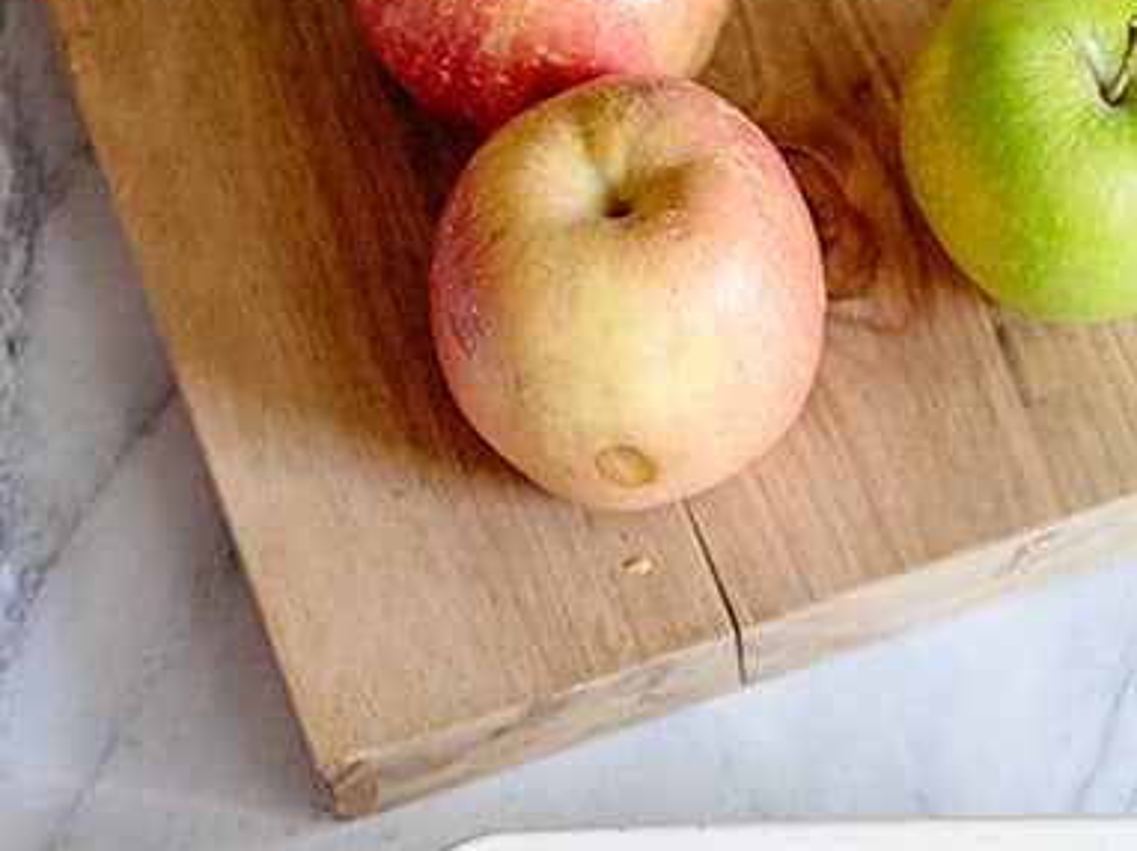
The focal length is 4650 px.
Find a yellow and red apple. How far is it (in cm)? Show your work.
Location: (629, 293)
Endpoints: (623, 81), (632, 507)
Size in the image = sqrt((632 - 623)**2 + (507 - 81)**2) = 426 px
Physical size ~ 8.1 cm
Depth = focal length * physical size / size in the image = 4650 * 8.1 / 426 = 88.4 cm
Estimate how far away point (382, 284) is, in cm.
93.7
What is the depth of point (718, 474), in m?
0.92
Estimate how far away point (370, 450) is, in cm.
93.0
